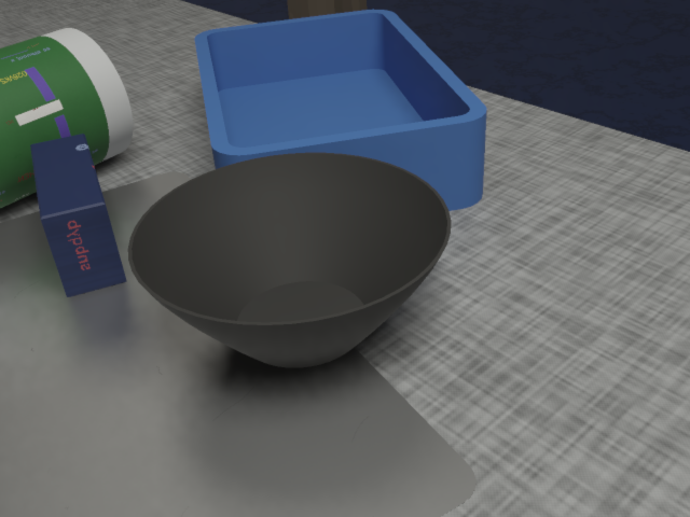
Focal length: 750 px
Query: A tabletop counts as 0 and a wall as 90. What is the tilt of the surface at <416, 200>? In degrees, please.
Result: Roughly 61°.
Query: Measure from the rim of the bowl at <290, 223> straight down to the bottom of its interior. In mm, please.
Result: Roughly 42 millimeters.
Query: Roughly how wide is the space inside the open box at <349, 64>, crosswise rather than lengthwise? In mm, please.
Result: Roughly 108 millimeters.
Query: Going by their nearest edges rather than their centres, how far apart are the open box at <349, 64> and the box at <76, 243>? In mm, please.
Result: Roughly 48 millimeters.
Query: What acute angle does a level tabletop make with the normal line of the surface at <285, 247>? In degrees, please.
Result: Roughly 37°.
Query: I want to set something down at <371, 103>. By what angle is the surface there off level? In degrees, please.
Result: Roughly 0°.
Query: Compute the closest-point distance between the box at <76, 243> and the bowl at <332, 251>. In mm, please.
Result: Roughly 28 millimeters.
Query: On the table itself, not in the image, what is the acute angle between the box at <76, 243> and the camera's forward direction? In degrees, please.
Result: Roughly 20°.
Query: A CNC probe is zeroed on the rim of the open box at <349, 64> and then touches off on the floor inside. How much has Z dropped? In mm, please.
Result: Roughly 36 millimeters.
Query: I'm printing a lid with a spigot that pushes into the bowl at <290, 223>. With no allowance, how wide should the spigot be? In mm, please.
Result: Roughly 108 millimeters.
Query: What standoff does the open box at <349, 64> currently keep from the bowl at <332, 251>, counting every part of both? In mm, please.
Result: Roughly 7 millimeters.
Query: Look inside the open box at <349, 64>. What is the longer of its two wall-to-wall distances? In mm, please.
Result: Roughly 167 millimeters.
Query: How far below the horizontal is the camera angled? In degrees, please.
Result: Roughly 34°.
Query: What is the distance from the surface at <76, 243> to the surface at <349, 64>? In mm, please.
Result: Roughly 244 millimeters.
